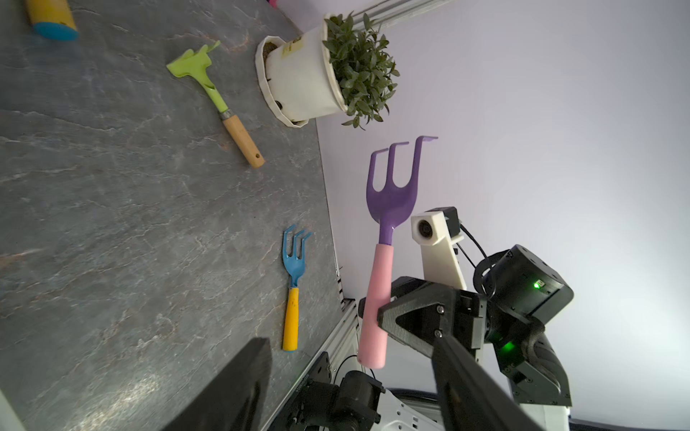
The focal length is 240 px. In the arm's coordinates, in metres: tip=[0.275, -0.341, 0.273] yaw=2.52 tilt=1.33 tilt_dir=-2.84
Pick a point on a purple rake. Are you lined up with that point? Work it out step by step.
Purple rake: pixel (392, 194)
Spot straight below the gripper: (40, 339)
Error right in the picture ≈ 0.093 m
Error up in the picture ≈ 0.109 m
Picture right, in the arm's axes = (cos(yaw), sin(yaw)) = (cos(2.52), sin(2.52)) = (-0.813, 0.582)
Picture up, in the arm's axes = (-sin(yaw), cos(yaw)) = (-0.582, -0.813)
Move = error right · picture right + error up · picture up = 0.093 · (-0.813, 0.582) + 0.109 · (-0.582, -0.813) = (-0.139, -0.034) m
Target = tip + move = (0.275, -0.341) + (-0.139, -0.034) = (0.136, -0.375) m
Distance to move = √((-0.139)² + (-0.034)²) = 0.143 m
Lined up (within 0.02 m)? 0.143 ≥ 0.02, so no
